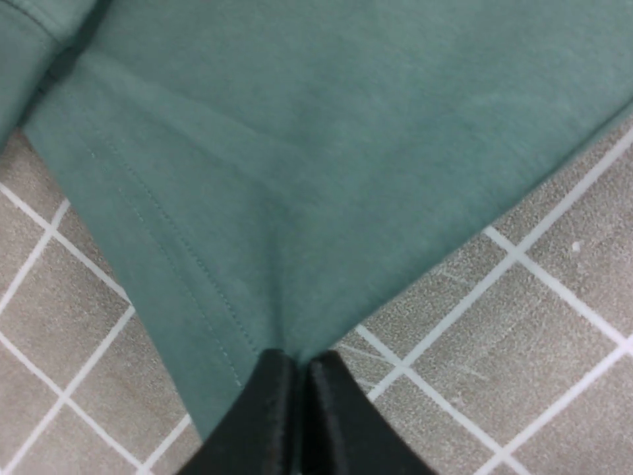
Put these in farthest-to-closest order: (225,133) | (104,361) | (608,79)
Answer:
(104,361)
(225,133)
(608,79)

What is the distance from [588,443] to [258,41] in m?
0.150

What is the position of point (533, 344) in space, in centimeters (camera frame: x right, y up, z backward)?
(6.2, -3.1, -17.5)

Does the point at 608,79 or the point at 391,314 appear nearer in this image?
the point at 608,79

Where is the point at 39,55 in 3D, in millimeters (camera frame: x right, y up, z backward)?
(-83, 54, -176)

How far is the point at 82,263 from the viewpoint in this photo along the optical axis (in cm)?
20.1

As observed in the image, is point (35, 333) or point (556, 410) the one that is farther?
point (35, 333)

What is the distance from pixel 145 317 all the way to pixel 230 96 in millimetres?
76

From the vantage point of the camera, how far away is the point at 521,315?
6.86 inches

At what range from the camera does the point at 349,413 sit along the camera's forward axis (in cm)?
8.9

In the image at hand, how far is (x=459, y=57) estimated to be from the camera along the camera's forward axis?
159 millimetres

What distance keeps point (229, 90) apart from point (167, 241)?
0.163 ft

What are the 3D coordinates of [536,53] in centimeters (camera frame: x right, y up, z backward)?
(5.5, 4.6, -15.4)

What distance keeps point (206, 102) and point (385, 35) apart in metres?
0.055

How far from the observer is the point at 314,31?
0.167 m

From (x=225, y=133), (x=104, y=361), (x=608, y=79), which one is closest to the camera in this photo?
(x=608, y=79)

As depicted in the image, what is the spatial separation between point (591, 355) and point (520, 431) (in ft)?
0.099

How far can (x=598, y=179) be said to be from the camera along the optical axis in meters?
0.165

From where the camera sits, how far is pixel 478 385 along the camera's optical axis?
0.180 meters

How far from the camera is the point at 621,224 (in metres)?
0.166

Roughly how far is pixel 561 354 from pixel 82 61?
16.7cm

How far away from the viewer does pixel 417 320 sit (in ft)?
0.593

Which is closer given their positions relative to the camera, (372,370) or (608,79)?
(608,79)
